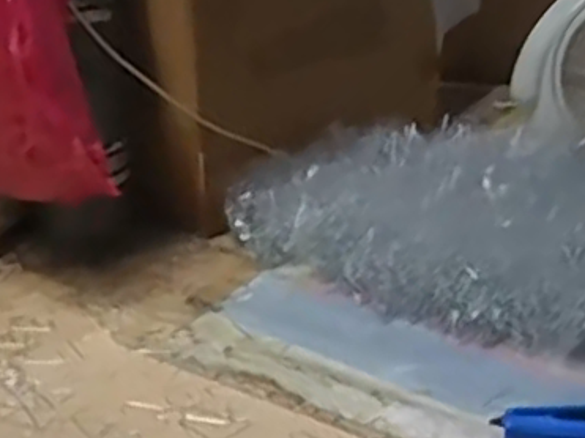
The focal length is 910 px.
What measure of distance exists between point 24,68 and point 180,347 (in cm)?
23.8

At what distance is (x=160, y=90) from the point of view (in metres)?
0.784

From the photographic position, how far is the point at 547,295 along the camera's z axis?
2.278ft

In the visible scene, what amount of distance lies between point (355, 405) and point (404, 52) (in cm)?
54.3

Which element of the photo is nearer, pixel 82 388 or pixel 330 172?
pixel 82 388

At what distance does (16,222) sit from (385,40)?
46.5cm

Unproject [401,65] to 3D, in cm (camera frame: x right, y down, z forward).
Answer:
(13.0, -18.2, 106.6)

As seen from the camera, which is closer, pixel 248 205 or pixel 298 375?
pixel 298 375

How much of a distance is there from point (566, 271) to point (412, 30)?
0.432m

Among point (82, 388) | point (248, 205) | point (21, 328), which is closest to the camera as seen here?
point (82, 388)

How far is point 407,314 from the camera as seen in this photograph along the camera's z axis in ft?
2.386

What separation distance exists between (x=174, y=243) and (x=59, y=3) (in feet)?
0.816

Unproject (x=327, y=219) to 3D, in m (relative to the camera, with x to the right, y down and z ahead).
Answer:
(0.030, 0.000, 0.777)

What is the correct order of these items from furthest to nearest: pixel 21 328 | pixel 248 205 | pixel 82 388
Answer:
1. pixel 248 205
2. pixel 21 328
3. pixel 82 388

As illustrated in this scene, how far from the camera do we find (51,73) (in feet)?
2.261

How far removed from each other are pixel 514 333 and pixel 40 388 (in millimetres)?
345

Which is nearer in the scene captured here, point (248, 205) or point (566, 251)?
point (566, 251)

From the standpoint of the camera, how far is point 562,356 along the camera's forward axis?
0.676 meters

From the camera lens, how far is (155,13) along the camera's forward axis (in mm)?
778

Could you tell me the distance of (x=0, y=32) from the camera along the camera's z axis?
26.48 inches

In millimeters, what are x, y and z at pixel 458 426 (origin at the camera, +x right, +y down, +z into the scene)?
(109, 135, 608)

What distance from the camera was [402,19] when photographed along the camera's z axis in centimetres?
102.9

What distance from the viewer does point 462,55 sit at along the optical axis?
1.493m
